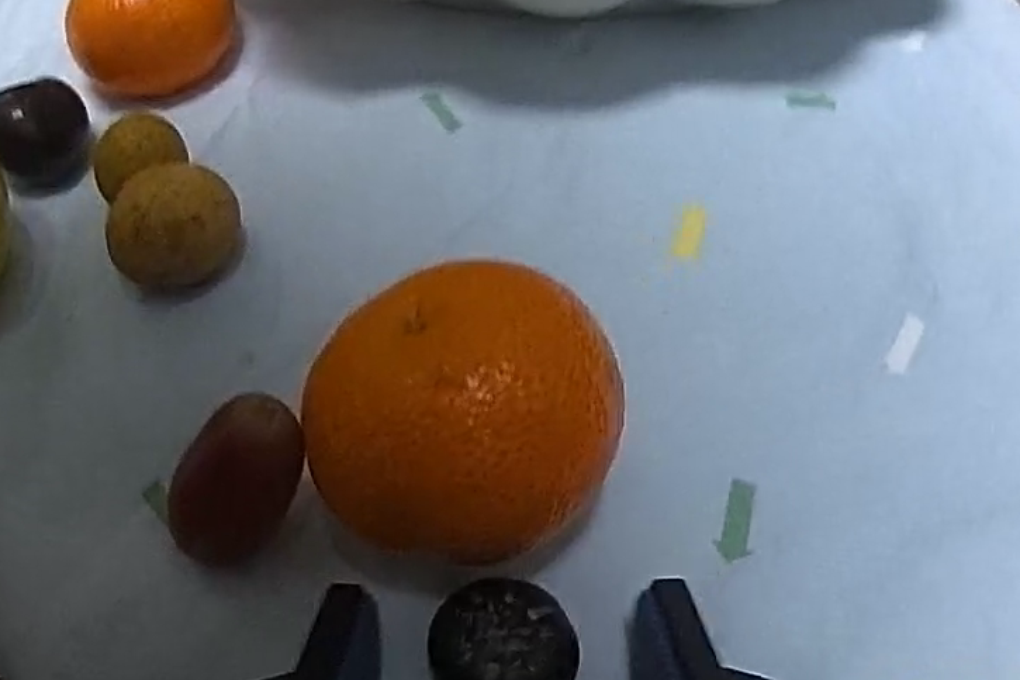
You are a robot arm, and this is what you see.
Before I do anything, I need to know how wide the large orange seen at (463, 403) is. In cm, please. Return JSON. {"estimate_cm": 4.5}
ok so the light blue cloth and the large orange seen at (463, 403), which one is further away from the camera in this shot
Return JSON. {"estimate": "light blue cloth"}
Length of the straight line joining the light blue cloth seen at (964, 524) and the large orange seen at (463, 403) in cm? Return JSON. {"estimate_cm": 9.1}
